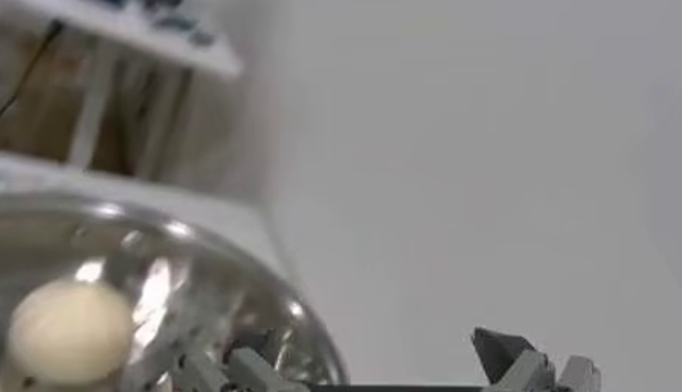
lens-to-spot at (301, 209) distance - 80.3 centimeters
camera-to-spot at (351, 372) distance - 61.8 centimeters
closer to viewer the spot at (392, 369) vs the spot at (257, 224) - the spot at (392, 369)
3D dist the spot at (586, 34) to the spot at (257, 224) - 63.1 centimeters
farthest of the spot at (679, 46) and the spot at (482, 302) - the spot at (482, 302)
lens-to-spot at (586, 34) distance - 45.5 centimeters
